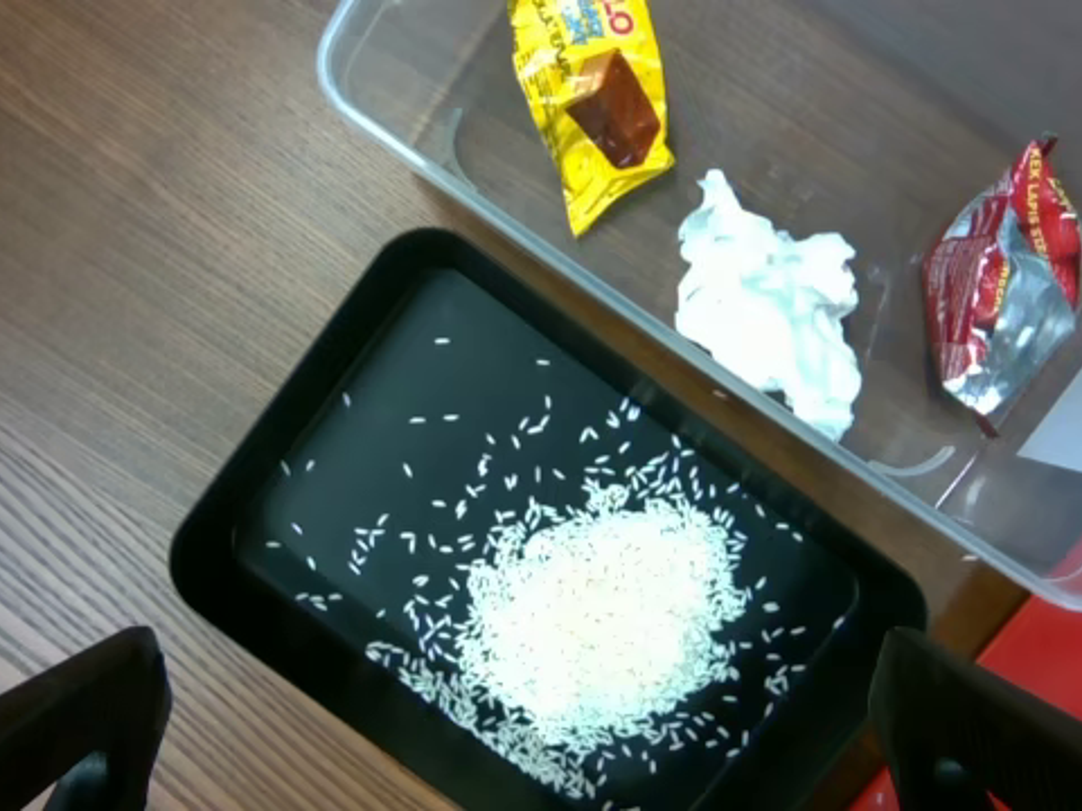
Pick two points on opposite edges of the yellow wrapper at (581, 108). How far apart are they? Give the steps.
True size ≈ 5.3 cm
Edges: (535, 120), (664, 88)
Size in the image = √((664 − 535)² + (120 − 88)²) = 133 px
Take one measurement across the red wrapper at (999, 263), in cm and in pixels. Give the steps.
True size ≈ 6.1 cm
Edges: (951, 223), (1071, 325)
Size in the image = √((1071 − 951)² + (325 − 223)²) = 157 px
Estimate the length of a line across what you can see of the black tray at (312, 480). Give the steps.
True size ≈ 20.3 cm
Edges: (413, 766), (682, 405)
Size in the image = √((682 − 413)² + (766 − 405)²) = 450 px
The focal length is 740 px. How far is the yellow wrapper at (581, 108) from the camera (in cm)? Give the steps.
Distance from the camera = focal length × true size ÷ size in the image = 740 × 5.3 ÷ 133 = 29.5 cm
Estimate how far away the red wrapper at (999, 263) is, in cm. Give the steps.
Distance from the camera = focal length × true size ÷ size in the image = 740 × 6.1 ÷ 157 = 28.8 cm
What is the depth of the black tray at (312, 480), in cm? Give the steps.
Distance from the camera = focal length × true size ÷ size in the image = 740 × 20.3 ÷ 450 = 33.4 cm
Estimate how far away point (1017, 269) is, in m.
0.277
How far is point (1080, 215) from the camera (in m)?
0.325
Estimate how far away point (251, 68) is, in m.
0.330
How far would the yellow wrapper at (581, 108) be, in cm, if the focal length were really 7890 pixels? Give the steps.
Distance from the camera = focal length × true size ÷ size in the image = 7890 × 5.3 ÷ 133 = 314.4 cm
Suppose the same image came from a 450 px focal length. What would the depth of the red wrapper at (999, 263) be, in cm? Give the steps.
Distance from the camera = focal length × true size ÷ size in the image = 450 × 6.1 ÷ 157 = 17.5 cm
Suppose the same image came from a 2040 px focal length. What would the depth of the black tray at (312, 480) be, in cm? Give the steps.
Distance from the camera = focal length × true size ÷ size in the image = 2040 × 20.3 ÷ 450 = 92.0 cm
